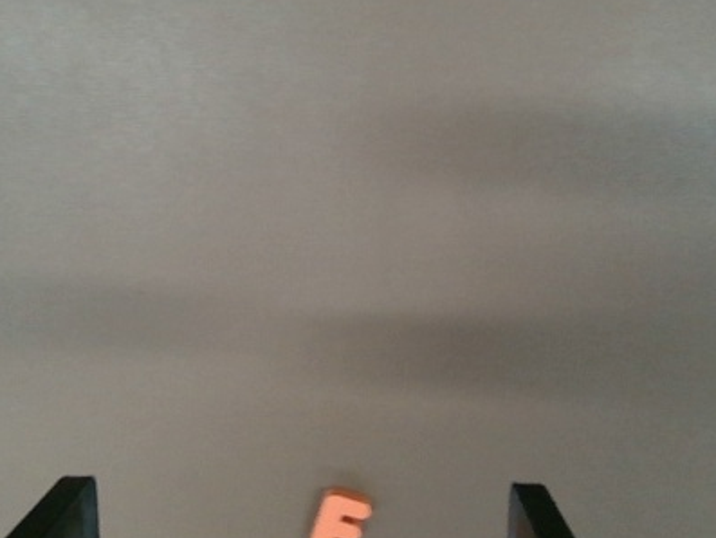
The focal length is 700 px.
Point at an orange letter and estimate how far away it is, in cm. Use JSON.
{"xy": [345, 510], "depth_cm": 31.2}
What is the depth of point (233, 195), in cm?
29.1
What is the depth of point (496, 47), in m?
0.28
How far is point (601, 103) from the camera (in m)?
0.28
